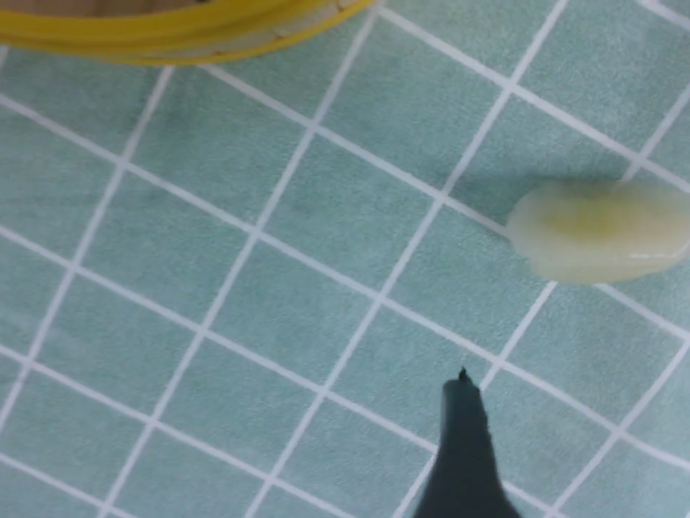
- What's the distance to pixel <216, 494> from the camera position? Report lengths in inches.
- The camera is 10 inches from pixel <216, 494>.
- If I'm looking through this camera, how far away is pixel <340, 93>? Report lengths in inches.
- It's about 8 inches away.
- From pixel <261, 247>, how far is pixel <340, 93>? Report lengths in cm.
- Straight line: 6 centimetres.
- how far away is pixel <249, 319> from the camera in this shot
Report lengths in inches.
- It's about 9 inches away.
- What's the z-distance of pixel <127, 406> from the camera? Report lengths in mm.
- Roughly 235 millimetres.
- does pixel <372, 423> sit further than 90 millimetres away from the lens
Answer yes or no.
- Yes
